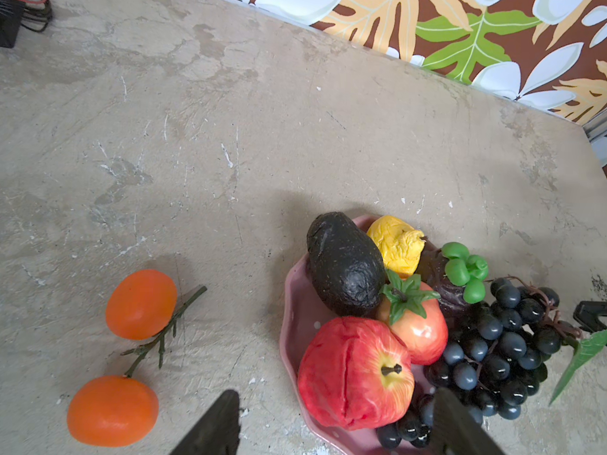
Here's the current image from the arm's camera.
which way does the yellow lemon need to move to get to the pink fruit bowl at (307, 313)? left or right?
left
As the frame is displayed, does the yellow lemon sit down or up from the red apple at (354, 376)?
up
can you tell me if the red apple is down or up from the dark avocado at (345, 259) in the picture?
down
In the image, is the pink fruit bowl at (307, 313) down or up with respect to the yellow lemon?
down
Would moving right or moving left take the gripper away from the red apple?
left
